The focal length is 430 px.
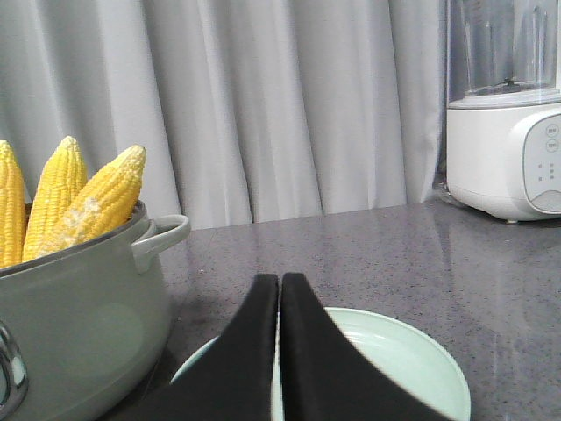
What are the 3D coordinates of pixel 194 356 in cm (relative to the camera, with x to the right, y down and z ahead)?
(-6.3, 11.9, 33.8)

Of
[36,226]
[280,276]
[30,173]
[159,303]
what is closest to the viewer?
[159,303]

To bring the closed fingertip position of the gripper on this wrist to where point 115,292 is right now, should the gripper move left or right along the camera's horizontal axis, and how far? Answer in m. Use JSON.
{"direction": "left", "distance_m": 0.113}

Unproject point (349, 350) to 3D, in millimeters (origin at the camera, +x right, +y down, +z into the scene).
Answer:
(13, 27, 80)

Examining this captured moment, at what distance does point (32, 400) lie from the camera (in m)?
0.263

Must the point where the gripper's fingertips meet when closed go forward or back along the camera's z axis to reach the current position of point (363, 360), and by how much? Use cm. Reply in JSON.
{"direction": "back", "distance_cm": 4.3}

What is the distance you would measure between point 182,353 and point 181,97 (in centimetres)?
48.1

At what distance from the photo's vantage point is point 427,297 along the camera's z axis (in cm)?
44.2

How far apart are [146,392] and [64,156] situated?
0.241m

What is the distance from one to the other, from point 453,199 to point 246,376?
2.365 feet

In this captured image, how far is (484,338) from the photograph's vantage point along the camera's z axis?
1.194 ft

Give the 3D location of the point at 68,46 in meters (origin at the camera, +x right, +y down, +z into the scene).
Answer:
(-0.342, -0.257, 0.722)

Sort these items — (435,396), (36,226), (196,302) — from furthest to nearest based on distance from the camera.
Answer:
(196,302) > (36,226) > (435,396)

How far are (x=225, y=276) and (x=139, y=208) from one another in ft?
0.673

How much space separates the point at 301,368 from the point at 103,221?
0.314m

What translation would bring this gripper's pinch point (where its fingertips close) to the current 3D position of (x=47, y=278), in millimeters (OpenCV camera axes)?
(-140, 17, 150)

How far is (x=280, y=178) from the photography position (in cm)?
78.6

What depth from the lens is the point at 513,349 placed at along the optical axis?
345mm

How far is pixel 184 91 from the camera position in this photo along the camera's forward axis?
750mm

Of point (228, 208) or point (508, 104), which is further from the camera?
point (228, 208)

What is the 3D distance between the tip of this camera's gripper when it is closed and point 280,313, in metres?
0.021

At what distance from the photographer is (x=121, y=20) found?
0.701m

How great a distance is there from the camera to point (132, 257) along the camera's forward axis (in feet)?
1.061

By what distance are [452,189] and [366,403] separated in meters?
0.695

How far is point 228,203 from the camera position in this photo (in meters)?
0.784

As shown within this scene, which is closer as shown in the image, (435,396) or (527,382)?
(435,396)

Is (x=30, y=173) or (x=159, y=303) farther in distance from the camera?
(x=30, y=173)
